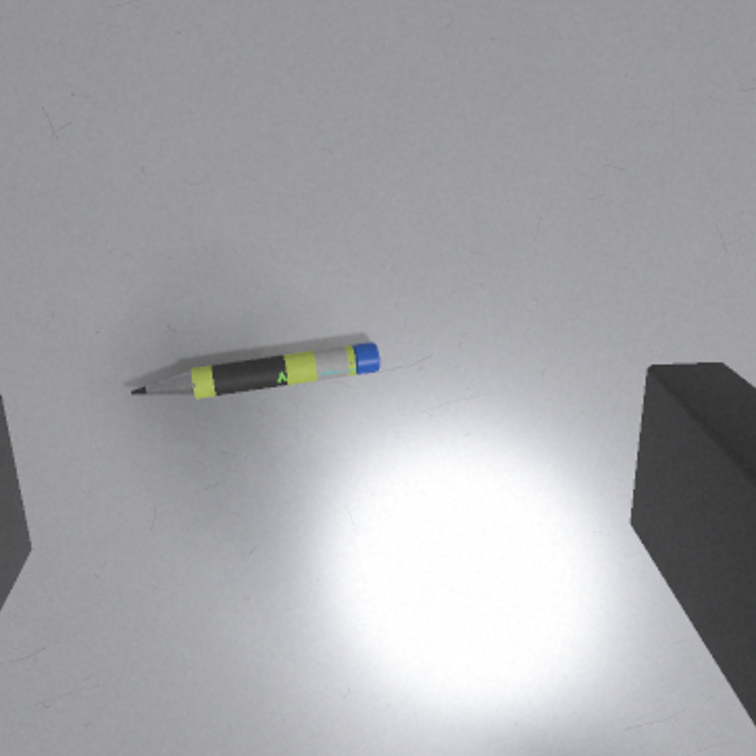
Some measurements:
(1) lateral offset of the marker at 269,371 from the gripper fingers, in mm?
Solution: left: 18 mm
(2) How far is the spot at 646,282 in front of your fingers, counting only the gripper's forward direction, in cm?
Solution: 28.2 cm
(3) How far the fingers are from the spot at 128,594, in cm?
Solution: 29.0 cm
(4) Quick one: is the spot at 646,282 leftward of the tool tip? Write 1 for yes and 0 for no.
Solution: 0
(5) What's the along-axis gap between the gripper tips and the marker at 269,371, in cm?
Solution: 24.3 cm
